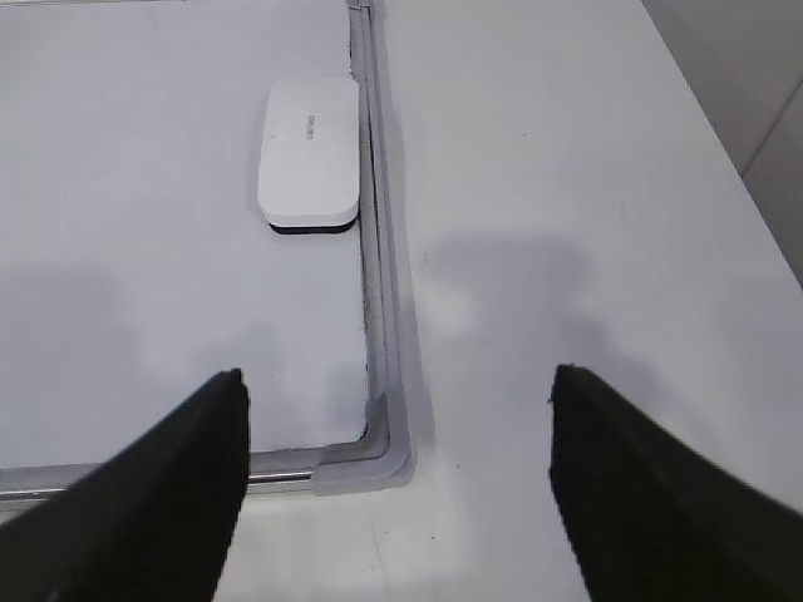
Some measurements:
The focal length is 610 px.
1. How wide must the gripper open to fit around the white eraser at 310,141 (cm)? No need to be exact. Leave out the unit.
6
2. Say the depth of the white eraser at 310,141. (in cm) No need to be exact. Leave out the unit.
39
